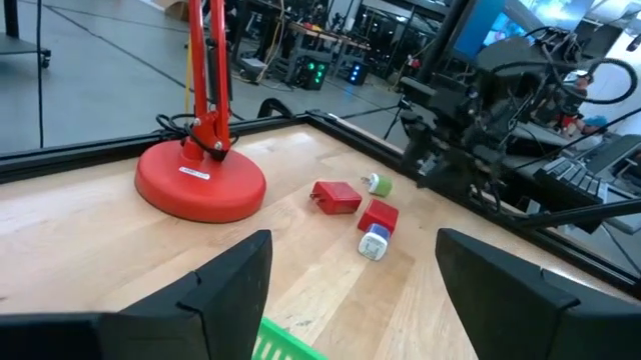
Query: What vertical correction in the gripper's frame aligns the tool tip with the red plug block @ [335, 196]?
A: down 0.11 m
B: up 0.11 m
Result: A: down 0.11 m
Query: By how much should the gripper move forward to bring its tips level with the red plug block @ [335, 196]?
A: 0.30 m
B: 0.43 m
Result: A: 0.30 m
